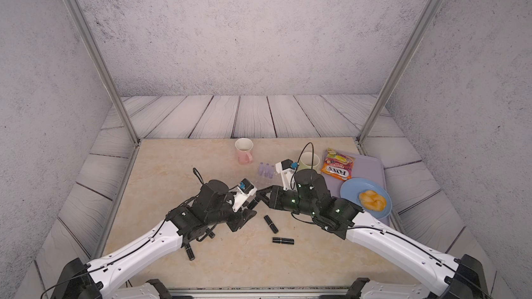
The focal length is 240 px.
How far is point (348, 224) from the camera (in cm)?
51.5
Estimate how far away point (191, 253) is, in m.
0.853
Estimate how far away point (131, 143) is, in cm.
125.5
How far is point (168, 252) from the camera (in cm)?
52.2
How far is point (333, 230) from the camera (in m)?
0.536
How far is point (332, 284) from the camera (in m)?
0.804
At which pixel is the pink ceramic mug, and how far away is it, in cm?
(244, 146), 108.6 cm
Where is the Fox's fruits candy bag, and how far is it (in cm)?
(337, 165), 107.9 cm
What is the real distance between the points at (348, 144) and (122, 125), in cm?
112.7
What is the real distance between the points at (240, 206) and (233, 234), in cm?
29.1
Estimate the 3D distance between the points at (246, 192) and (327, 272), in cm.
44.5
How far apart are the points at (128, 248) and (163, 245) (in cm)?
6.7
